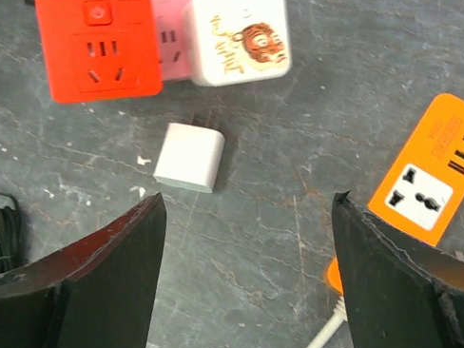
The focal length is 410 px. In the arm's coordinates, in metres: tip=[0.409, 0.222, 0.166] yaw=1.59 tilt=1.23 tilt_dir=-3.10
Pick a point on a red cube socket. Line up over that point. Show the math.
Red cube socket: at (96, 22)
Going straight down, the gripper lands at: (262, 252)
Gap right in the picture ≈ -0.085 m
Gap up in the picture ≈ 0.107 m
Picture right, in the arm's axes = (cos(yaw), sin(yaw)) = (cos(1.59), sin(1.59)) = (-0.019, 1.000)
Picture up, in the arm's axes = (-sin(yaw), cos(yaw)) = (-1.000, -0.019)
Move = gap right × picture right + gap up × picture up = -0.085 × (-0.019, 1.000) + 0.107 × (-1.000, -0.019) = (-0.105, -0.087) m
Target = tip + move = (0.409, 0.222) + (-0.105, -0.087) = (0.304, 0.135) m
Length of the move = √((-0.105)² + (-0.087)²) = 0.136 m
Already lined up (within 0.02 m)? 0.136 ≥ 0.02, so no
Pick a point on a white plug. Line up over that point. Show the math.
White plug: at (188, 161)
Going straight down, the gripper lands at: (262, 252)
Gap right in the picture ≈ -0.052 m
Gap up in the picture ≈ 0.061 m
Picture right, in the arm's axes = (cos(yaw), sin(yaw)) = (cos(1.59), sin(1.59)) = (-0.019, 1.000)
Picture up, in the arm's axes = (-sin(yaw), cos(yaw)) = (-1.000, -0.019)
Move = gap right × picture right + gap up × picture up = -0.052 × (-0.019, 1.000) + 0.061 × (-1.000, -0.019) = (-0.060, -0.053) m
Target = tip + move = (0.409, 0.222) + (-0.060, -0.053) = (0.349, 0.169) m
Length of the move = √((-0.060)² + (-0.053)²) = 0.080 m
Already lined up (within 0.02 m)? 0.080 ≥ 0.02, so no
